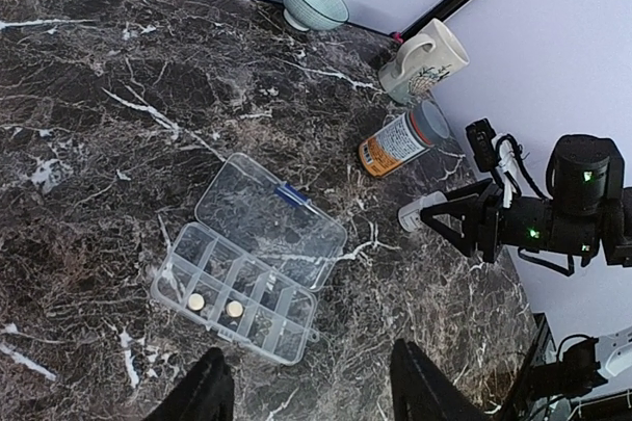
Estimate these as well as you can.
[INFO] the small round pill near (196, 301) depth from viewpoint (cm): 23.8
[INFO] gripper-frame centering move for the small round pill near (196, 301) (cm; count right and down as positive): [-8.1, 9.5]
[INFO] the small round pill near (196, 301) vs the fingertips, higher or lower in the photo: higher
